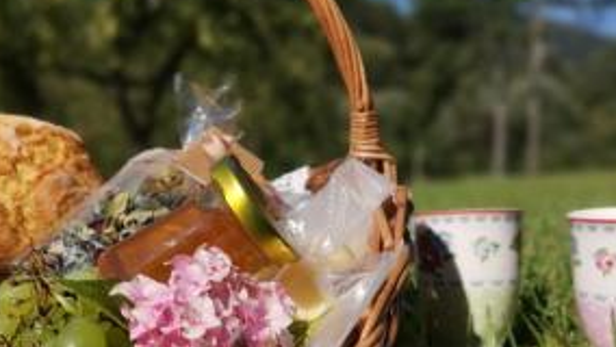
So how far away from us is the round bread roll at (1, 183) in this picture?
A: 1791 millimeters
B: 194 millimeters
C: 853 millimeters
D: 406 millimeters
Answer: C
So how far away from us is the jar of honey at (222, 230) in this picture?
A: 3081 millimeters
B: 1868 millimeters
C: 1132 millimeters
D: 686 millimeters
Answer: D
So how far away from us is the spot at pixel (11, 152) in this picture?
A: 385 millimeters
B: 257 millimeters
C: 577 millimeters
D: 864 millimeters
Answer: D
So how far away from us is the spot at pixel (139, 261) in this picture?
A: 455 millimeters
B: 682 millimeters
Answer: B
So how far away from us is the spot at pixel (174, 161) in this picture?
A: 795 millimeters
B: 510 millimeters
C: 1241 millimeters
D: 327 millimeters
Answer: A
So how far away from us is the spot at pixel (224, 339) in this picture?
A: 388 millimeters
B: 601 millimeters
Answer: B
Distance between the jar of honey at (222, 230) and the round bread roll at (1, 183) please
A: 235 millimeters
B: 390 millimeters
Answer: A
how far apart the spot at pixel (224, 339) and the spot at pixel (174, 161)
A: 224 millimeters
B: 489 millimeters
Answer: A
